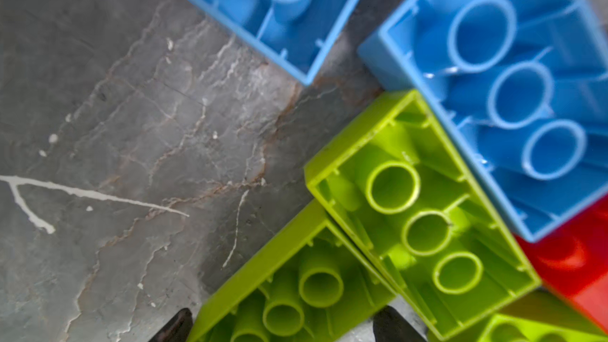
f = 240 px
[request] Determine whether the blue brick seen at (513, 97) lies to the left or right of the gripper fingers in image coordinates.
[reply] right
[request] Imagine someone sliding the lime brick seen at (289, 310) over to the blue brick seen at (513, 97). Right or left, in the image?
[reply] right
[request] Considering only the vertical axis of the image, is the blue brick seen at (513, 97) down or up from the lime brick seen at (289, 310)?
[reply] up
